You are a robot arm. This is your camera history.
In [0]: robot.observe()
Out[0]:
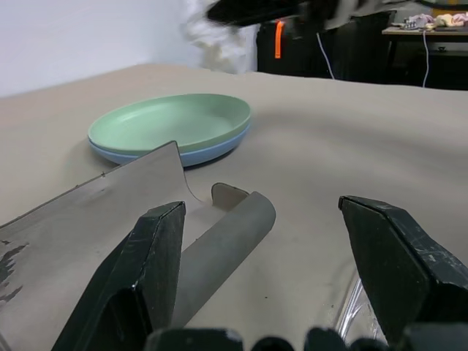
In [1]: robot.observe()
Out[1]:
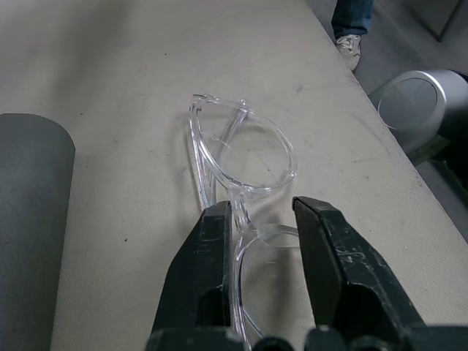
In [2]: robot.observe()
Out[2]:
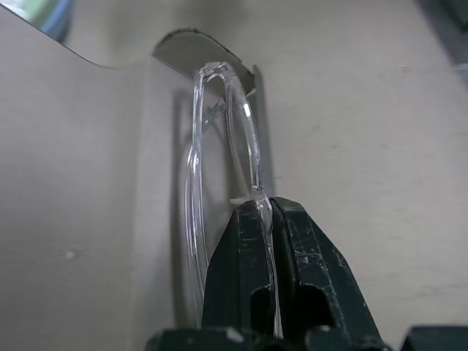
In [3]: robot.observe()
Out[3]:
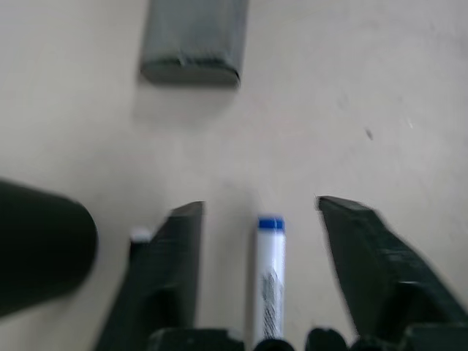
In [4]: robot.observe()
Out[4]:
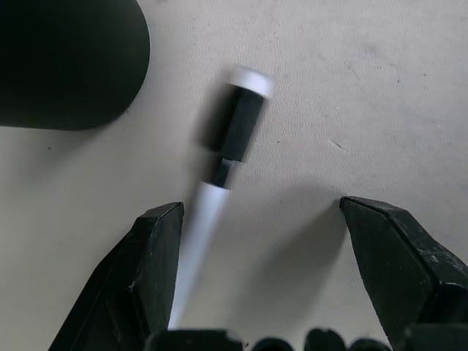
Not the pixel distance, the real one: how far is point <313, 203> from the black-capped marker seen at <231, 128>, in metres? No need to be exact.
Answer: 0.04
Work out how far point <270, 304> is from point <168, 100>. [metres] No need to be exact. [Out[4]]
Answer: 0.09
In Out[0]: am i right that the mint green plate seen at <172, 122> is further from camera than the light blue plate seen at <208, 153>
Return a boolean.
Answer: true
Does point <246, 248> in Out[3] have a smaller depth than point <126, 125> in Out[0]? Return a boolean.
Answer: true
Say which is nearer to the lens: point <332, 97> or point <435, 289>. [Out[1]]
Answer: point <435, 289>
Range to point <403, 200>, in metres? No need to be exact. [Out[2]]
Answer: 0.15
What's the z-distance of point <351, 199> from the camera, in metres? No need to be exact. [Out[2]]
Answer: 0.15
